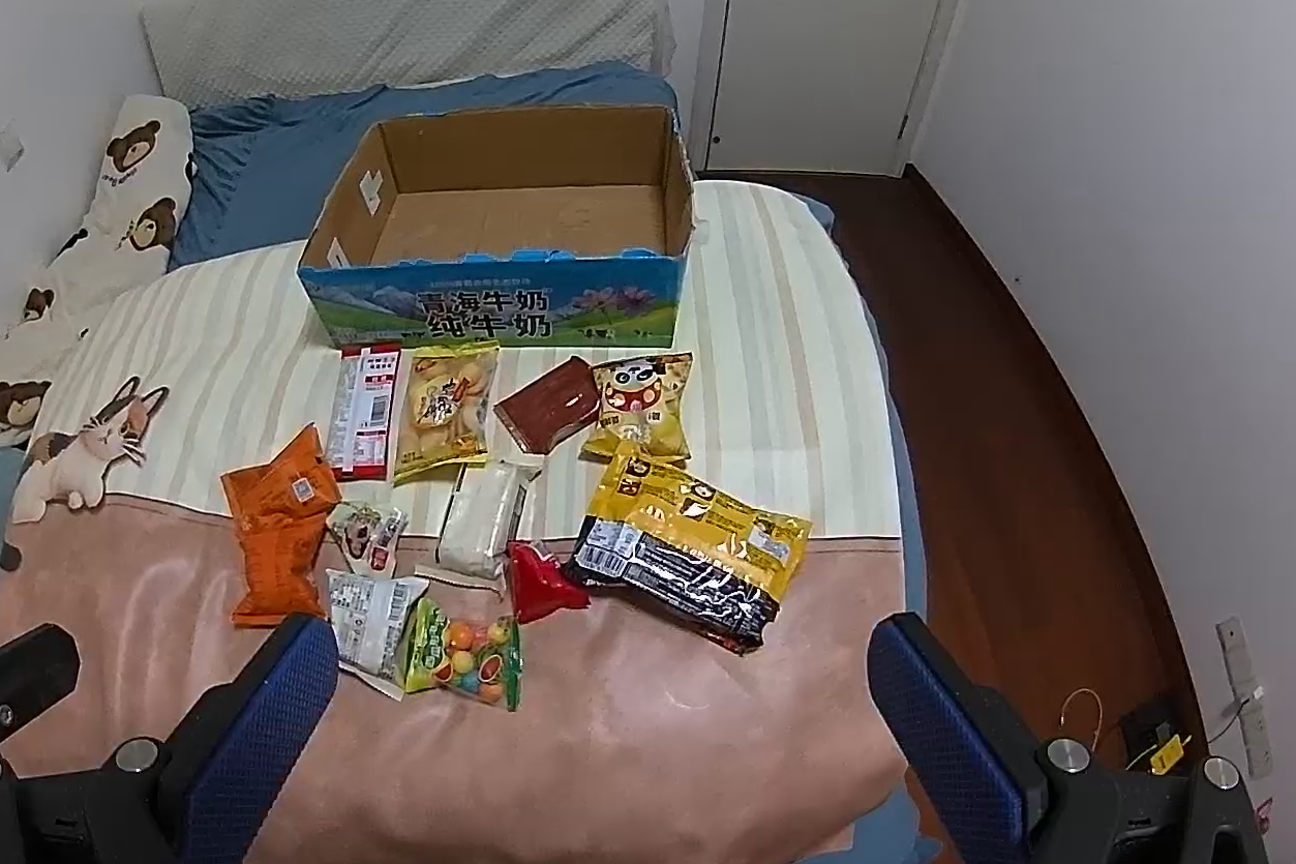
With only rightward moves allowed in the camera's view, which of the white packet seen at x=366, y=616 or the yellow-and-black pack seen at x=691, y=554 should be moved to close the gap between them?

The white packet.

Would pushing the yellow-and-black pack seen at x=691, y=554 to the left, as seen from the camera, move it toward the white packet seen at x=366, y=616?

Yes.

